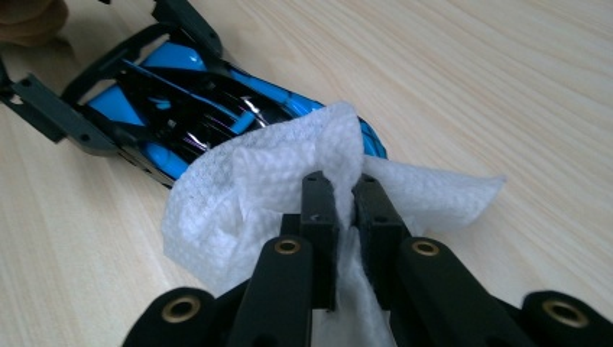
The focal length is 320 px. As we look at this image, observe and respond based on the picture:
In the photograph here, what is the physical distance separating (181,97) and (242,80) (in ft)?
0.093

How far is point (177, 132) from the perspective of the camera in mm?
134

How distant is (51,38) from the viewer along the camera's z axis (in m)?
0.200

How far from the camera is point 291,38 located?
0.198 metres

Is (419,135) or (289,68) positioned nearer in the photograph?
(419,135)

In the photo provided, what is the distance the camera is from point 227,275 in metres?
0.093

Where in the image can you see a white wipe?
[246,195]

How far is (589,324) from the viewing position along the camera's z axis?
1.94 inches

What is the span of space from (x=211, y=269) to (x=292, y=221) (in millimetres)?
31

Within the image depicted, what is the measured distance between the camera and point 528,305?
5.4 centimetres

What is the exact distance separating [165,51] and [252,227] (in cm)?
11.0

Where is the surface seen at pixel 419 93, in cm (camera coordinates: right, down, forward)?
(6.1, -4.3, 16.8)

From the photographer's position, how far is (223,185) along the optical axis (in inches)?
3.93

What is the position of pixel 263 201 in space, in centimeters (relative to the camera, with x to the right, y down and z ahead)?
(-1.3, 0.9, 9.8)

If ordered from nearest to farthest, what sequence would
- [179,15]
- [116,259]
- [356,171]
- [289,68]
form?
[356,171] → [116,259] → [179,15] → [289,68]

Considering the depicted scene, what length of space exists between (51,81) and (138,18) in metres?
0.071

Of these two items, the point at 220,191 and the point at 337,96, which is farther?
the point at 337,96

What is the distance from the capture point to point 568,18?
190mm
